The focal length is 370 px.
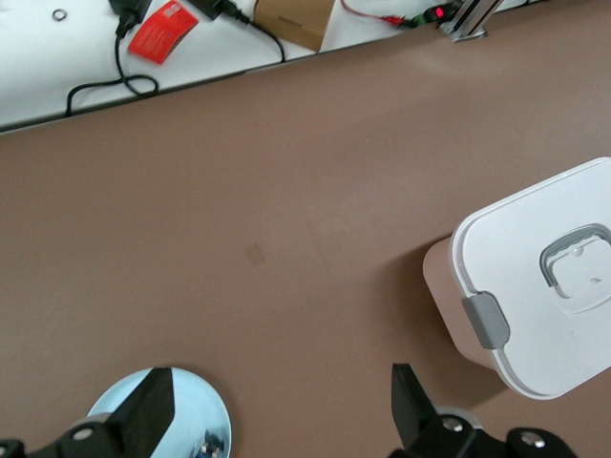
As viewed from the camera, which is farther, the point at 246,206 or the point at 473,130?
the point at 473,130

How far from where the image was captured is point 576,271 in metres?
0.451

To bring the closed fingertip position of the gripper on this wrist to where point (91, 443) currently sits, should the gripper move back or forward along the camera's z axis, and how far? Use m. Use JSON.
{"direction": "back", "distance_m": 0.066}

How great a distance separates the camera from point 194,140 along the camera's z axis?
0.564 meters

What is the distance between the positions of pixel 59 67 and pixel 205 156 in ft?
0.773

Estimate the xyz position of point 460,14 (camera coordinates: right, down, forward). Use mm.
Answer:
(270, -388, 651)

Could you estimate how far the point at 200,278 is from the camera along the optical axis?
0.528 metres

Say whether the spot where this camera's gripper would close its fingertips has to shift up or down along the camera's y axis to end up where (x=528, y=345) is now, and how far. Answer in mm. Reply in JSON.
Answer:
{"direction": "down", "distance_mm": 68}

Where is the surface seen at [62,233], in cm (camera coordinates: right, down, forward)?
(-34.1, 0.0, 50.8)

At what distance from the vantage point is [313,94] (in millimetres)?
613

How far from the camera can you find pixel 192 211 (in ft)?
1.785

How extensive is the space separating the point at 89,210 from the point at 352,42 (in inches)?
19.88

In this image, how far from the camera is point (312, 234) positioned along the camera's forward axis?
56.8cm

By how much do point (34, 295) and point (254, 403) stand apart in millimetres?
328

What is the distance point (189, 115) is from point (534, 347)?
1.852ft

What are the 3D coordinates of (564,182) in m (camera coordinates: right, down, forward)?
(0.331, -0.065, 0.473)

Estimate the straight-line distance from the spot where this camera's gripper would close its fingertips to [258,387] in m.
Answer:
0.387

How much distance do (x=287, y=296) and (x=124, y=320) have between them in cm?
22.6

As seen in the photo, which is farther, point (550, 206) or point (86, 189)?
point (86, 189)

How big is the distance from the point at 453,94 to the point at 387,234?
11.53 inches

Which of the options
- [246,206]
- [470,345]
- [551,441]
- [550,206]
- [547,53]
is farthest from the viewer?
[547,53]

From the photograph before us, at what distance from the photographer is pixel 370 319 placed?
0.559 meters

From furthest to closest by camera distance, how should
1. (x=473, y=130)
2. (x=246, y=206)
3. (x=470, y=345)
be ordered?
(x=473, y=130), (x=246, y=206), (x=470, y=345)

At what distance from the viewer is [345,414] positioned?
0.527 metres

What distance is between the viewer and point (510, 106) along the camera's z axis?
0.676 meters

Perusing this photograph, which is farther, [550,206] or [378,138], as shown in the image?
[378,138]

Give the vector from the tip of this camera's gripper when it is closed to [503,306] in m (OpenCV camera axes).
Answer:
(0.238, 0.024, 0.265)
